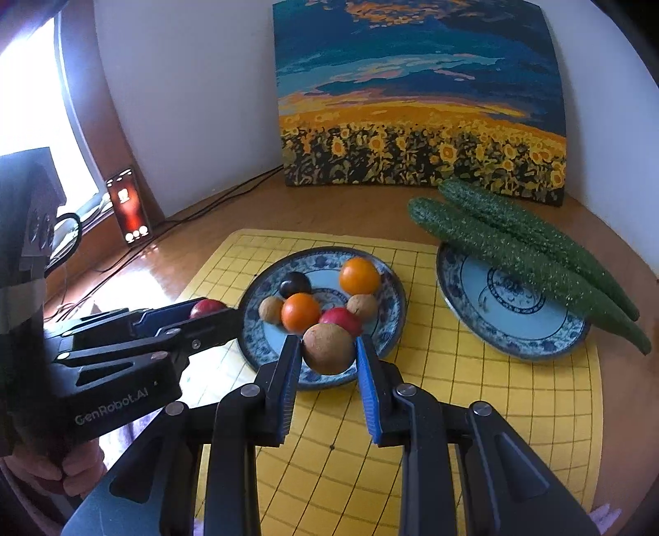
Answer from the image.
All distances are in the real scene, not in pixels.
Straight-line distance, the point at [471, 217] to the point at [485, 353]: 118 millimeters.
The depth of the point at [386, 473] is 124 millimeters.
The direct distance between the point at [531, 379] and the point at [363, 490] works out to 148 millimeters.
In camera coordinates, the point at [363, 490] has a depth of 117 millimeters.
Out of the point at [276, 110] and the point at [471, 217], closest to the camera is the point at [471, 217].
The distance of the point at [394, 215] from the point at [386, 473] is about 285 millimeters.
